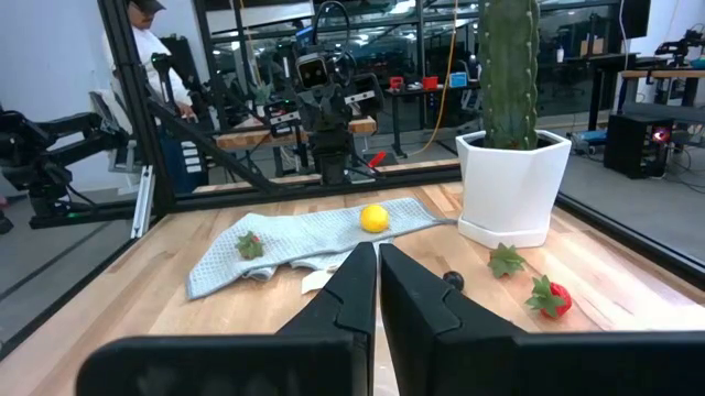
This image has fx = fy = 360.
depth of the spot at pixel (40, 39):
3.13 m
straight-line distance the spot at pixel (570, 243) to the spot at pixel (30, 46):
4.31 m
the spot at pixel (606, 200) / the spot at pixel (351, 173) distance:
2.75 m
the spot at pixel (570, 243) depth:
0.48 m
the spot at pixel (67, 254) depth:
2.59 m
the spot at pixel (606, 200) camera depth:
2.73 m
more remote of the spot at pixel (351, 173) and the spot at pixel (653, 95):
the spot at pixel (653, 95)
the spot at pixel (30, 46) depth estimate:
3.13 m
